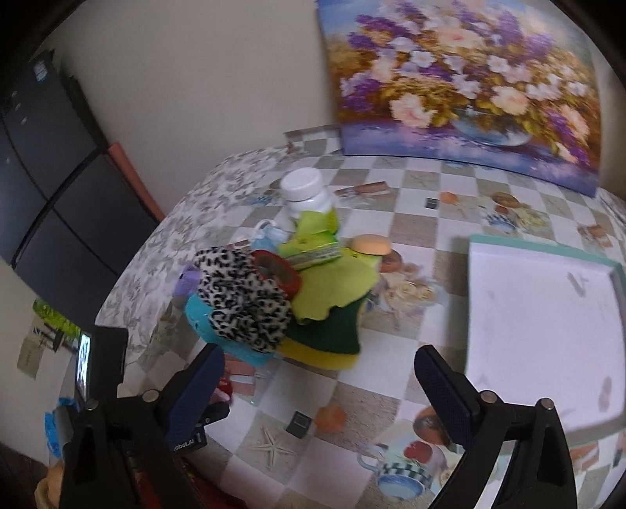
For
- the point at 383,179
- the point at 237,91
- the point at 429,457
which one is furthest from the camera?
the point at 237,91

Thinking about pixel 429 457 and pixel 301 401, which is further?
pixel 301 401

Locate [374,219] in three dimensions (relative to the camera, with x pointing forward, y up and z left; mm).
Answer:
(334, 81, -83)

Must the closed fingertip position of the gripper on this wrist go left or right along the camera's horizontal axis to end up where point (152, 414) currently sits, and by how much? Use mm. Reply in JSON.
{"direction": "left", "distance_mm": 53}

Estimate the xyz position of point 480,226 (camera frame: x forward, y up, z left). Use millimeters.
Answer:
(271, 69, -226)

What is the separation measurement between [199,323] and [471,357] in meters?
0.258

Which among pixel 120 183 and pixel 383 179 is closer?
pixel 383 179

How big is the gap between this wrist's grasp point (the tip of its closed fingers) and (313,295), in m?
0.081

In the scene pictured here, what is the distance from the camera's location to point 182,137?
2.450 ft

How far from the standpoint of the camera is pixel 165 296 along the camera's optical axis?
0.373 metres

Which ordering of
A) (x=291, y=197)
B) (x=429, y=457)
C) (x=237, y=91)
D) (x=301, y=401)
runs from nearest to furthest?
1. (x=429, y=457)
2. (x=301, y=401)
3. (x=291, y=197)
4. (x=237, y=91)

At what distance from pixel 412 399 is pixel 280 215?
342 mm

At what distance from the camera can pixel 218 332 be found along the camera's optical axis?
6.67 inches

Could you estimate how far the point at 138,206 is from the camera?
3.753 feet

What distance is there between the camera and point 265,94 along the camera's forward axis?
515 millimetres

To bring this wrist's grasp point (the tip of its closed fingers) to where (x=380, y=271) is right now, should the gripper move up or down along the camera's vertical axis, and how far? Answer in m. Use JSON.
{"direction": "up", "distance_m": 0.042}

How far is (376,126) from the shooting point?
0.399 metres

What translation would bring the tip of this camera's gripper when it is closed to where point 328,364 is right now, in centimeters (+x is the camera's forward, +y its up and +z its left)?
(5.8, -3.6, -0.8)

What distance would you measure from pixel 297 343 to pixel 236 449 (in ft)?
0.485

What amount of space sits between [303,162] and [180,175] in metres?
0.793

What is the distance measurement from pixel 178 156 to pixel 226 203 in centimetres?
64.8

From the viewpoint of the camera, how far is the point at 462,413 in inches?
2.38

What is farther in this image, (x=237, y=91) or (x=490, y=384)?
(x=237, y=91)

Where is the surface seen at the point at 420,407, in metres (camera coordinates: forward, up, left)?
(0.179, -0.119, -0.093)

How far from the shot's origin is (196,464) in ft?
0.619

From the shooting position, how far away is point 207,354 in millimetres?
92

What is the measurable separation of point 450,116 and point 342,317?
1.343ft
